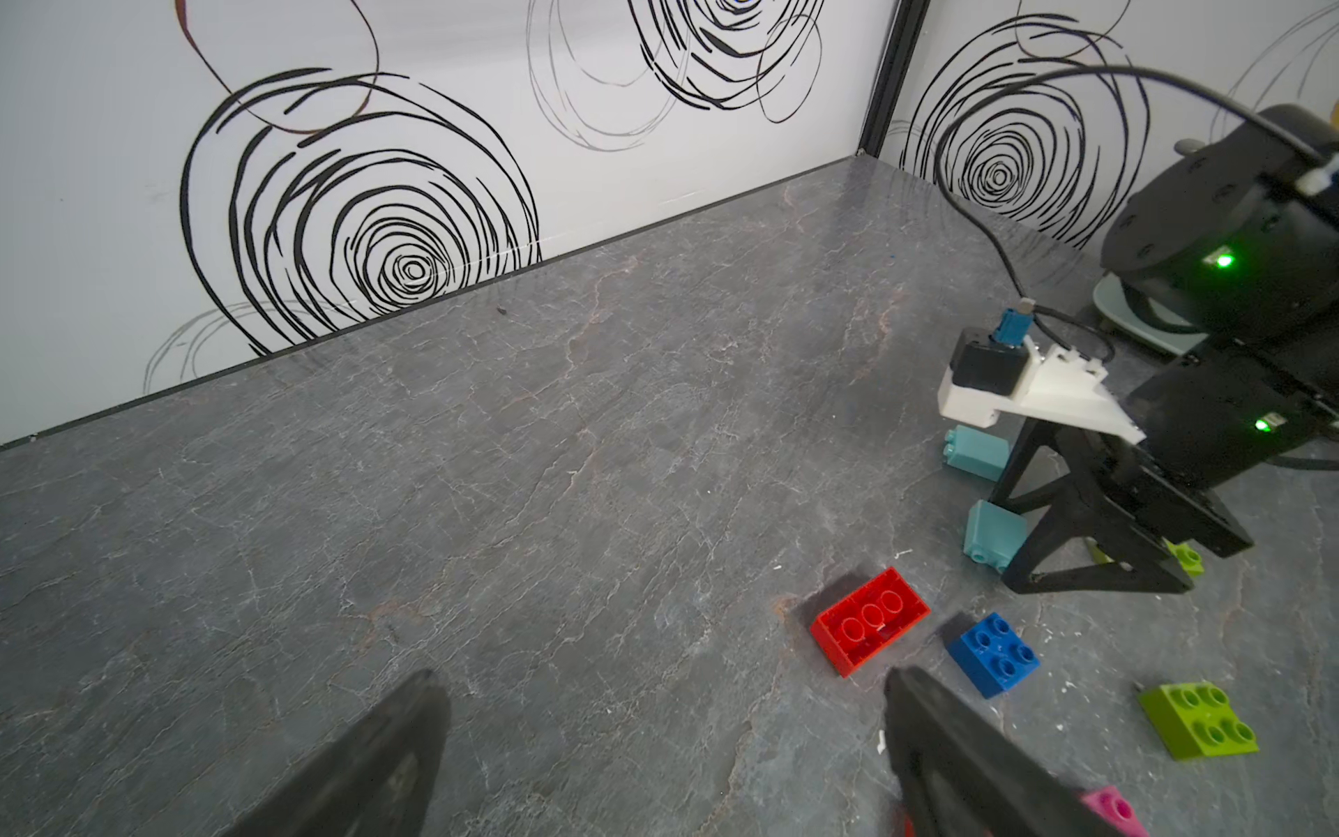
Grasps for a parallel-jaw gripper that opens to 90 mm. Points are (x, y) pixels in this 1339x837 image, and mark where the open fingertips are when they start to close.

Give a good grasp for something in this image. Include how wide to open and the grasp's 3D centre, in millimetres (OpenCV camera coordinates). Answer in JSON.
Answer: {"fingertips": [[834, 587], [896, 670]], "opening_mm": 54, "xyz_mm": [124, 120, 292]}

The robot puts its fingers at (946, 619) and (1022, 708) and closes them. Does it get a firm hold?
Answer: Yes

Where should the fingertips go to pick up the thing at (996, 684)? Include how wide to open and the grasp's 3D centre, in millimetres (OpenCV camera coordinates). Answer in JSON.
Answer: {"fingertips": [[937, 601], [1045, 722]], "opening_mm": 74, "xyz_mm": [195, 134, 283]}

